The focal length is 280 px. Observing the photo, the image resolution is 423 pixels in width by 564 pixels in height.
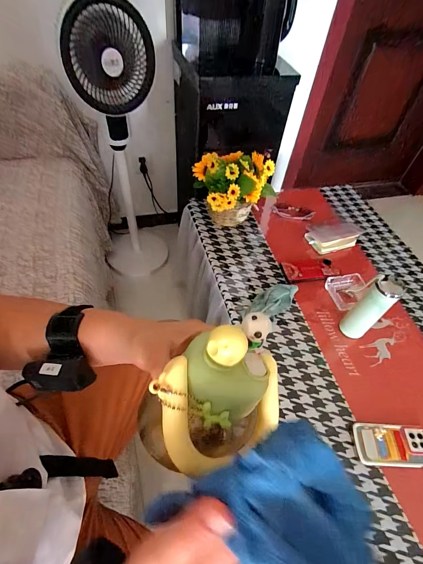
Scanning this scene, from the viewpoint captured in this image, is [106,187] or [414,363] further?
[106,187]

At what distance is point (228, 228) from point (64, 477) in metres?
0.77

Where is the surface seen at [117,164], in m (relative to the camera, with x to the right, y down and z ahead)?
(-0.361, -0.421, 1.197)

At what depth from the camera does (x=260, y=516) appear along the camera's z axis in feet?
0.41

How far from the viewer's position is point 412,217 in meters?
1.90

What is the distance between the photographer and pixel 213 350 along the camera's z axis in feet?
0.66

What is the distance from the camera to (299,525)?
0.13 meters

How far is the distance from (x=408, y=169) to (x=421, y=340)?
1.59 m

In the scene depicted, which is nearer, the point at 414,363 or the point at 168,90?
the point at 414,363

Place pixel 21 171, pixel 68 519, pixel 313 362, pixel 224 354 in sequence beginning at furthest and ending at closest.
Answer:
1. pixel 21 171
2. pixel 313 362
3. pixel 68 519
4. pixel 224 354

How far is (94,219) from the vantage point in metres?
1.25

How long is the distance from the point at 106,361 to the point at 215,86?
3.419ft

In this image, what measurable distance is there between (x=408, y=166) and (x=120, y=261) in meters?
1.83

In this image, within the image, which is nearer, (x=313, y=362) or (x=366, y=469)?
(x=366, y=469)

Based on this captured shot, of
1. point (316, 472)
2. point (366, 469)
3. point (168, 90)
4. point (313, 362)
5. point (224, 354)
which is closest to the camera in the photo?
point (316, 472)

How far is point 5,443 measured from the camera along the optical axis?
9.55 inches

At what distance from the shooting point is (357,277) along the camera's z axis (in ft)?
2.57

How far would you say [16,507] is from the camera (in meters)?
0.20

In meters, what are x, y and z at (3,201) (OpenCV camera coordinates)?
(-0.646, -0.225, 0.939)

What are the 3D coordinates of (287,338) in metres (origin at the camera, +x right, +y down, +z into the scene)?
(0.189, 0.151, 0.671)

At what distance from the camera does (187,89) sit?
3.639ft

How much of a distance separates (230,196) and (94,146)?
66.5cm

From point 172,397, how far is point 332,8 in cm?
163.0
